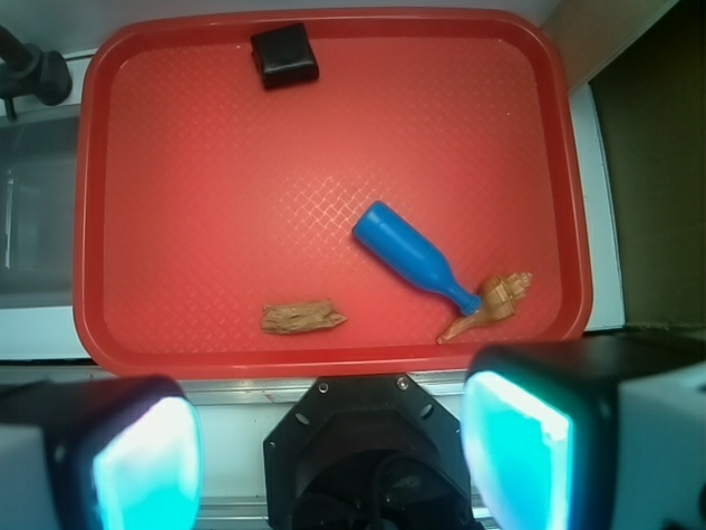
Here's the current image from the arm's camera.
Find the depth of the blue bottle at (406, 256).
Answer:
approx. 11.1 inches
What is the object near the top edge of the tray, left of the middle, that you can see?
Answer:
A small black block-like object
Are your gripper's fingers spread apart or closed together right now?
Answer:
Spread apart
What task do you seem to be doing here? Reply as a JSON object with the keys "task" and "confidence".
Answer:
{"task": "picking up or sorting small objects on a tray", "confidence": "medium"}
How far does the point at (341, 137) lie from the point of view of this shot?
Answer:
approx. 12.3 inches
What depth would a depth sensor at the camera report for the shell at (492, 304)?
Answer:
approx. 11.4 inches
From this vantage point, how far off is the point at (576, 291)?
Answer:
approx. 11.9 inches
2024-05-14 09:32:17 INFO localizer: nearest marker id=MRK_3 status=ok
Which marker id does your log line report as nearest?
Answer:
MRK_3
